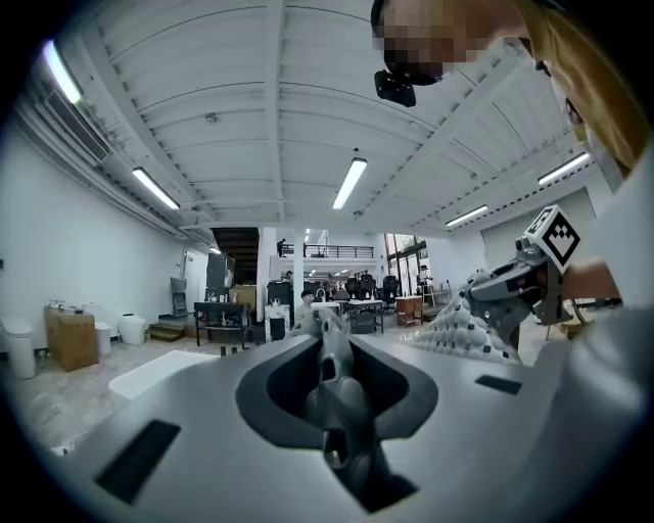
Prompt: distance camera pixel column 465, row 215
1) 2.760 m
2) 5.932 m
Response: 1) 2.760 m

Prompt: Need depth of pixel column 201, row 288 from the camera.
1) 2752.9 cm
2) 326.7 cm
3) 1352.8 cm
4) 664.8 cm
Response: 2) 326.7 cm

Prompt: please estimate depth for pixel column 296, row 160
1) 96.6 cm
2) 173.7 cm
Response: 2) 173.7 cm

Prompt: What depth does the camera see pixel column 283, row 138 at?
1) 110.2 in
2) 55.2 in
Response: 2) 55.2 in

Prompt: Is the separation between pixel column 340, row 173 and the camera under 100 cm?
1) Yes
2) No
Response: 2) No

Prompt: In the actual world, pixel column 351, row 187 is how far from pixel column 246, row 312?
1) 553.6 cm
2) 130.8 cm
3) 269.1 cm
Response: 3) 269.1 cm

